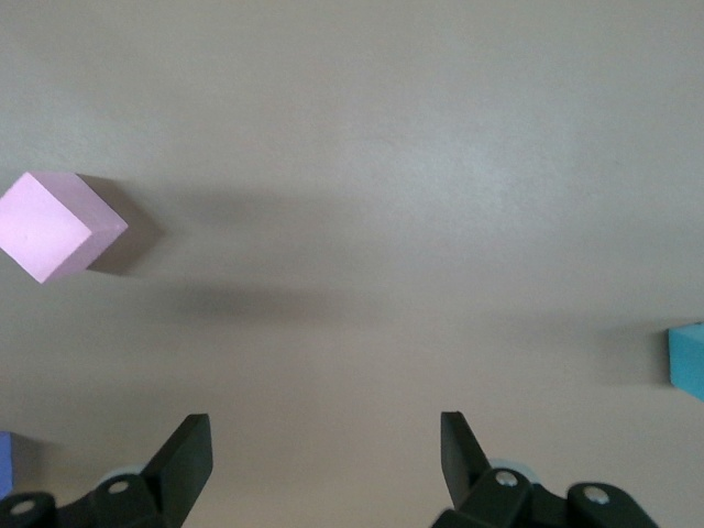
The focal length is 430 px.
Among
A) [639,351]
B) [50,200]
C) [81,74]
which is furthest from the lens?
[639,351]

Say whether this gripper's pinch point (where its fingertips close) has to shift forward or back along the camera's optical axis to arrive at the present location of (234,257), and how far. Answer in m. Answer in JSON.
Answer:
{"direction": "forward", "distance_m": 0.221}

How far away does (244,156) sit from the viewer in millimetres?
370

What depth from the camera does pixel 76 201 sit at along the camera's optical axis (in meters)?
0.333

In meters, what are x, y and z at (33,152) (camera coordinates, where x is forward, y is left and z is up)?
(0.364, 0.277, 0.098)

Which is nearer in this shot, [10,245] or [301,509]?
[10,245]

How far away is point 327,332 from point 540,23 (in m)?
0.328

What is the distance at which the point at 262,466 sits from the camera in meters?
0.422

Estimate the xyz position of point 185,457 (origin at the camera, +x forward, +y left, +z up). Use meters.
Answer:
(0.127, 0.051, -0.058)

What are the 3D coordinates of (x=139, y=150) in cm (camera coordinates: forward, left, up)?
(36.6, 18.6, 10.0)

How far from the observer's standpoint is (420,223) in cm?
38.5

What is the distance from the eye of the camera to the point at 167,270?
385 mm

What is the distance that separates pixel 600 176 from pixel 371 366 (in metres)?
0.273

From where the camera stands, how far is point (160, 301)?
39.0cm

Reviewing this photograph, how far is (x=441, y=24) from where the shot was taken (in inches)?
14.02

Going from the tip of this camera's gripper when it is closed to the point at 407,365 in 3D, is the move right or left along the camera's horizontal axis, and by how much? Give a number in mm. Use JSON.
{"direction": "right", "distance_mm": 62}

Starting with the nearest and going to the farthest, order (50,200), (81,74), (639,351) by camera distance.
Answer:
1. (50,200)
2. (81,74)
3. (639,351)

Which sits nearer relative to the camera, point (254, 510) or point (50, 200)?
point (50, 200)

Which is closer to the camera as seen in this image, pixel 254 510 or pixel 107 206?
pixel 107 206

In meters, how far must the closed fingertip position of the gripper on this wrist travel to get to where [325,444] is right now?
0.282

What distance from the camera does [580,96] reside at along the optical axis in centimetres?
36.9

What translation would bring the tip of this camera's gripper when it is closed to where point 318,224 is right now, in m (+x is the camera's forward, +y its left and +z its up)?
(0.218, 0.021, 0.096)

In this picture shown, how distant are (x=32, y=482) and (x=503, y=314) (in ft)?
1.603

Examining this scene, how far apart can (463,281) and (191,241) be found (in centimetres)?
25.0

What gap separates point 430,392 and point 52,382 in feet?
1.186

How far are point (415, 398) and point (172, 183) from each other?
0.987 ft

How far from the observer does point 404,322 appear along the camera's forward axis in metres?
0.400
